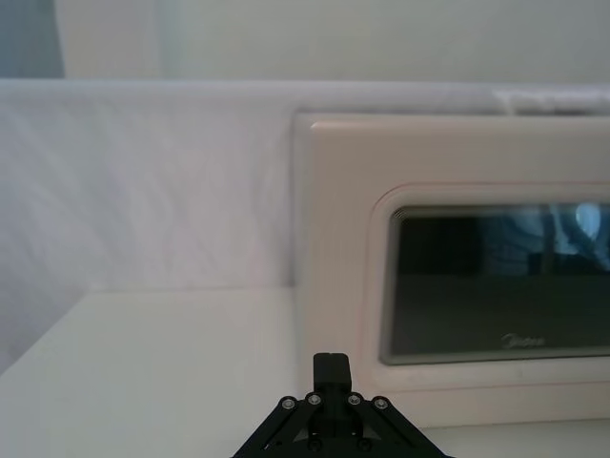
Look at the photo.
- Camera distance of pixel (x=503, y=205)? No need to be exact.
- about 246mm
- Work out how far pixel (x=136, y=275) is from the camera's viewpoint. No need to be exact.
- about 542mm
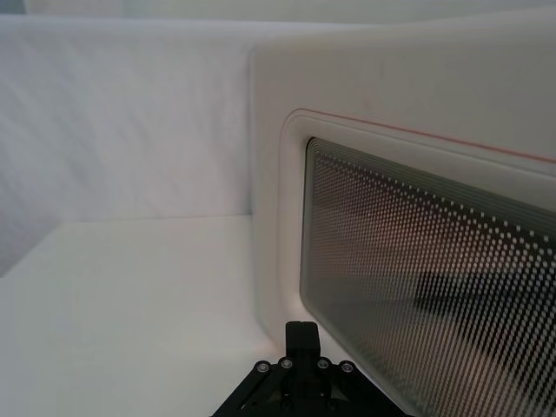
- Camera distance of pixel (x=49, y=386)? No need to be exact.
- about 276mm
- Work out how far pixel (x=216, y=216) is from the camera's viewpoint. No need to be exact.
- about 570mm
